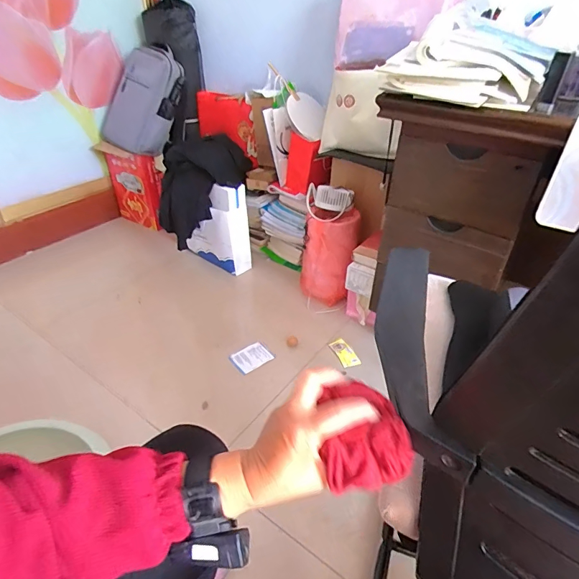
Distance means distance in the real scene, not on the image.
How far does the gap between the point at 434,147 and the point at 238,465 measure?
755 mm

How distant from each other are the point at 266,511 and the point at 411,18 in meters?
1.28

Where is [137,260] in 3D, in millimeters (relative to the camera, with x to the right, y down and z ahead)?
(-557, -107, 1462)

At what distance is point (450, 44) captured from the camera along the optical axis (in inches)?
29.40

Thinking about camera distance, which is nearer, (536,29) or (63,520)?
(63,520)

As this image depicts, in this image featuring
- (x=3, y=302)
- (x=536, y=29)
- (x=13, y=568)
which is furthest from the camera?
(x=3, y=302)

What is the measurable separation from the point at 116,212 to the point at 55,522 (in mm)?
1468

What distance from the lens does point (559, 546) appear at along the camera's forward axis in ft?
1.04

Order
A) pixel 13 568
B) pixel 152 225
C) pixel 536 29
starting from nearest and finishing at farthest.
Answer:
pixel 13 568 → pixel 536 29 → pixel 152 225

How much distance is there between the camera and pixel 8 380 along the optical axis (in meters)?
1.15

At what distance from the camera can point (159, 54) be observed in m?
1.19

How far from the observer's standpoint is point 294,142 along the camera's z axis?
137.5cm

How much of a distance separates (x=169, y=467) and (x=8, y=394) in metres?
1.01

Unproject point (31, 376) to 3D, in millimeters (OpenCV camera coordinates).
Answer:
(-744, 250, 1152)

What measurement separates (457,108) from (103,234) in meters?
1.25

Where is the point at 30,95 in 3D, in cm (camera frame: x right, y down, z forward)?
(-77.9, -58.3, 120.0)

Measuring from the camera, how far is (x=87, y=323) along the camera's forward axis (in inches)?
52.04

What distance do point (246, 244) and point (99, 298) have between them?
21.15 inches

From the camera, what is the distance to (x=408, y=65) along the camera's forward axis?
76.9 centimetres

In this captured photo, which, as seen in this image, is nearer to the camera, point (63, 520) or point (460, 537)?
point (63, 520)

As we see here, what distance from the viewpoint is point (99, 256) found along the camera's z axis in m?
1.44

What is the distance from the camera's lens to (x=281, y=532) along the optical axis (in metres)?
0.79

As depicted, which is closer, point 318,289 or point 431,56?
point 431,56
